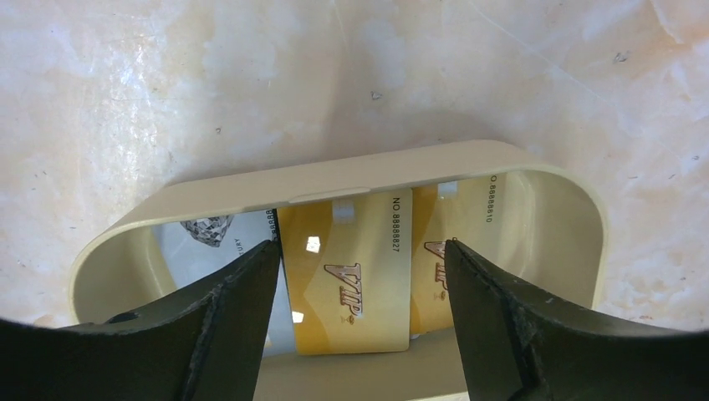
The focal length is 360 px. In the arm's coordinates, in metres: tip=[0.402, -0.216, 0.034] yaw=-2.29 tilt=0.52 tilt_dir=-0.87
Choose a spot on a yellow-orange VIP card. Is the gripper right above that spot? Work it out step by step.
Yellow-orange VIP card: at (345, 236)
Going straight down, the gripper lands at: (360, 247)
Error right in the image ≈ -0.006 m
Error up in the image ≈ 0.005 m
Image right, in the arm's axes = (cos(yaw), sin(yaw)) = (cos(-2.29), sin(-2.29)) = (-0.659, -0.752)
Image up, in the arm's axes = (-sin(yaw), cos(yaw)) = (0.752, -0.659)
Move = error right × image right + error up × image up = -0.006 × (-0.659, -0.752) + 0.005 × (0.752, -0.659) = (0.008, 0.001) m
Target = tip + move = (0.402, -0.216) + (0.008, 0.001) = (0.410, -0.215) m
Distance to move = √(0.008² + 0.001²) = 0.008 m
Lined up (within 0.02 m)? 0.008 < 0.02, so yes
